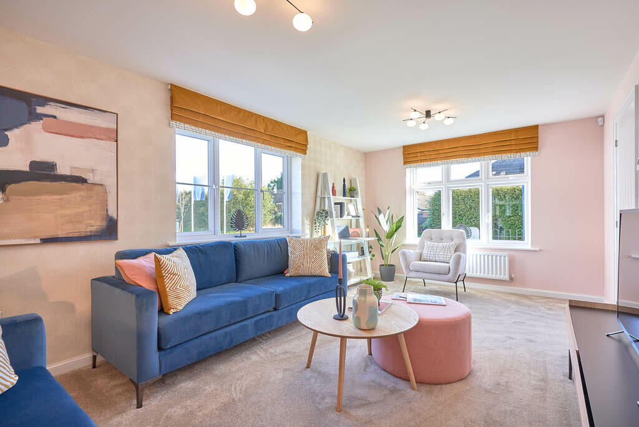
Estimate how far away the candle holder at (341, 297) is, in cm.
192.9
